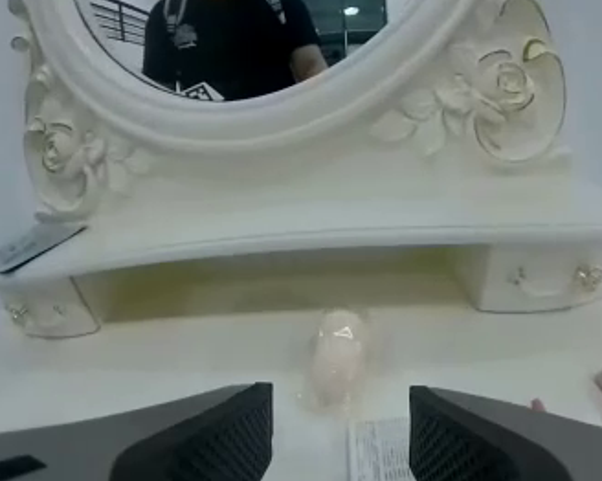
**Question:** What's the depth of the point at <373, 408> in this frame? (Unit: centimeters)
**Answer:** Around 15.3cm

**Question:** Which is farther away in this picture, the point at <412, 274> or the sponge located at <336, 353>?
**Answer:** The point at <412, 274>

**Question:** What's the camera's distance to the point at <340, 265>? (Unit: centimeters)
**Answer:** Around 31.3cm

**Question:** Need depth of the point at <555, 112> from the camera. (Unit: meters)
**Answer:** Around 0.206m

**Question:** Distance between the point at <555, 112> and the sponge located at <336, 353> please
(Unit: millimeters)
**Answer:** Around 323mm

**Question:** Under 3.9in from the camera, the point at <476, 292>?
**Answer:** No

